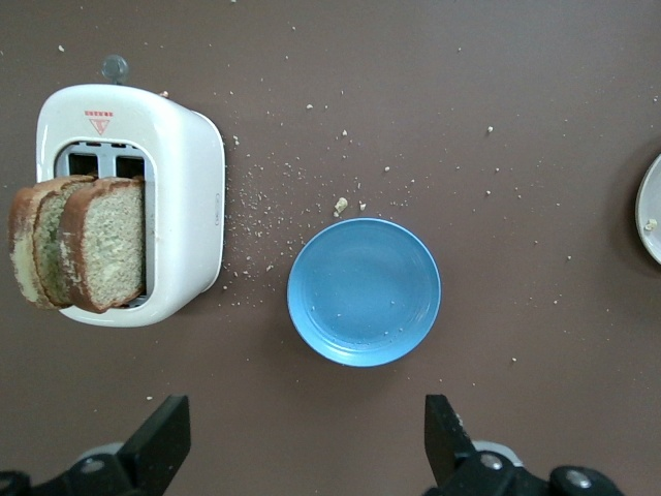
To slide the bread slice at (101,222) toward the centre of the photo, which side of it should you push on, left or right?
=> left
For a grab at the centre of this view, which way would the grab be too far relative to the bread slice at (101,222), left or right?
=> right
